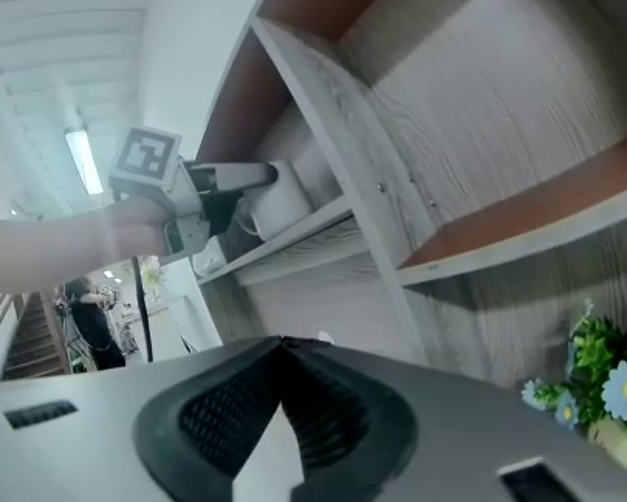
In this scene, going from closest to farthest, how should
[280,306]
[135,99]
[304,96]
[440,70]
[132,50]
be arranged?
[304,96], [440,70], [280,306], [132,50], [135,99]

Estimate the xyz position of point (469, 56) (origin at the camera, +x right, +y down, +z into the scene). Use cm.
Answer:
(16.5, -18.4, 16.5)

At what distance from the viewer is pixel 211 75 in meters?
0.489

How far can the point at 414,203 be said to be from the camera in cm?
22.1

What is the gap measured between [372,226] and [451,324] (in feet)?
0.429

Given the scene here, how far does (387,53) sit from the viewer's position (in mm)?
215

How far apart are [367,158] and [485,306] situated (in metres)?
0.221

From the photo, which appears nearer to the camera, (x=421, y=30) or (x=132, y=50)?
(x=421, y=30)

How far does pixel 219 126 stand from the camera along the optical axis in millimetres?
323

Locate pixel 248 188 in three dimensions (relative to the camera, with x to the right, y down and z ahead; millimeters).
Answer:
(-78, -75, 266)

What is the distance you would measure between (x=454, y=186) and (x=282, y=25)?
10.23 inches

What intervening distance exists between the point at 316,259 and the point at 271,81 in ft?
0.984

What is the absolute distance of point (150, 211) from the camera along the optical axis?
0.676 feet

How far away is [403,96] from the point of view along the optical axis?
22.9cm

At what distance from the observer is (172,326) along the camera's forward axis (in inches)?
57.64

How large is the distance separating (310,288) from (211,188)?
0.305 metres

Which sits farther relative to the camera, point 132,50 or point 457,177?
point 132,50

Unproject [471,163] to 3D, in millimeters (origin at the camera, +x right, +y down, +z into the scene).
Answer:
(167, -85, 212)

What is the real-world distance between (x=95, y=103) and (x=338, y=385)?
2.551 meters

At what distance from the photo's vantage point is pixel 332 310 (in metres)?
0.459

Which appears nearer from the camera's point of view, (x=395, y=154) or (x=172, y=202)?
(x=172, y=202)

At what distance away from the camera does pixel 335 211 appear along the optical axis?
0.191 m

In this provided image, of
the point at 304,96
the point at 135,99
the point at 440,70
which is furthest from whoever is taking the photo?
the point at 135,99
